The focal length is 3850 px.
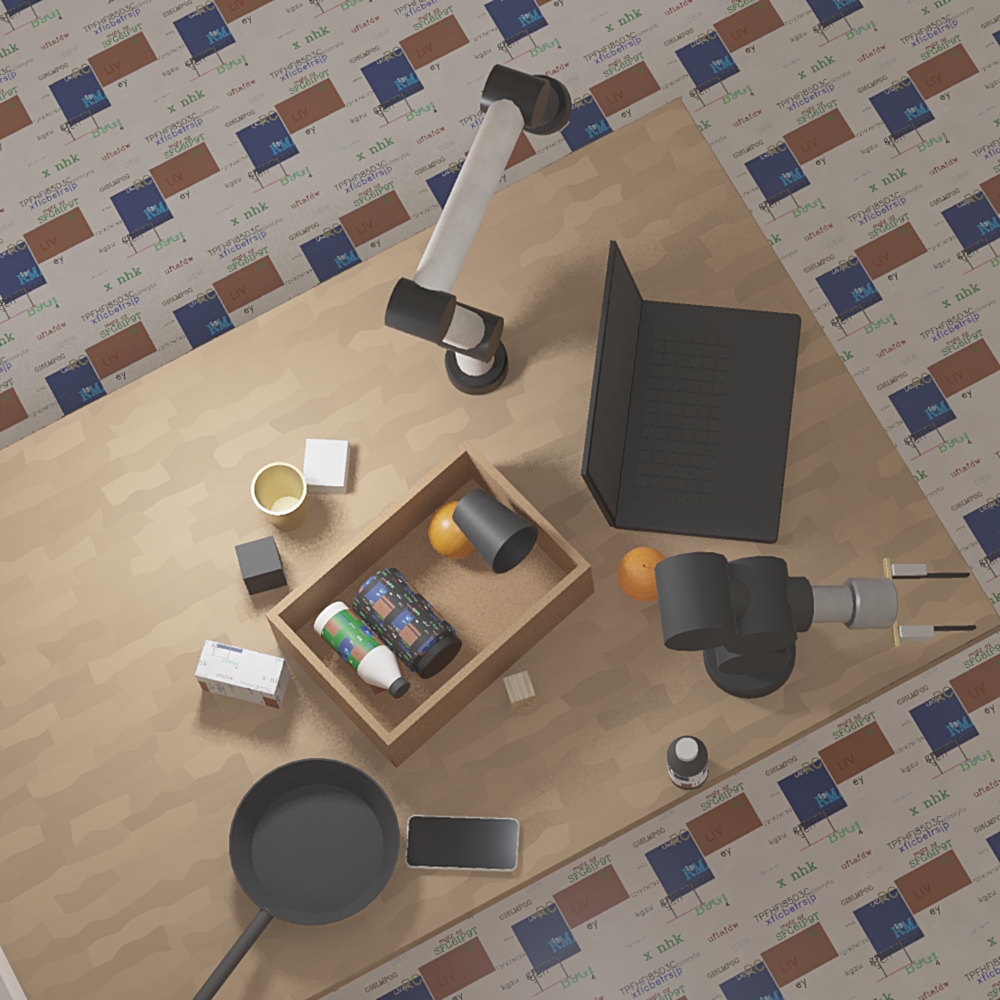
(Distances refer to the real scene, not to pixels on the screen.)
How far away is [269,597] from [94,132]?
1250mm

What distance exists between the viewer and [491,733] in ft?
17.82

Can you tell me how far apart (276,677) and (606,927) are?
0.83 m

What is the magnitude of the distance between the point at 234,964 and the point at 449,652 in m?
0.53

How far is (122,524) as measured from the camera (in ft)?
18.28

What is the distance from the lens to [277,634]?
543.5 centimetres

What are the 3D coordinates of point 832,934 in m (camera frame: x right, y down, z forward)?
(0.511, 0.668, 5.919)

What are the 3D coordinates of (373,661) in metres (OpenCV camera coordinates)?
(-0.176, 0.225, 5.354)

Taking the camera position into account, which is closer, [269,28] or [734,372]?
[734,372]

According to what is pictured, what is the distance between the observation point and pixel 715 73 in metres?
6.41

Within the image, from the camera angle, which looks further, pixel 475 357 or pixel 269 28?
pixel 269 28

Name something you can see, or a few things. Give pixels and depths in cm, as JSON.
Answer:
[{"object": "cup", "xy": [281, 495], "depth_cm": 555.8}, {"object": "box", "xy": [326, 466], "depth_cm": 554.2}]

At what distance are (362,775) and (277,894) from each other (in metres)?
0.20

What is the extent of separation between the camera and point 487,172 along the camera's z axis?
17.039ft

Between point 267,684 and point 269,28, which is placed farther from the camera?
point 269,28

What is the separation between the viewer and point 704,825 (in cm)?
598.9

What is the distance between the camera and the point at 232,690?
17.835 feet

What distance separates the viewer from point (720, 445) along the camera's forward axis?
5.54m
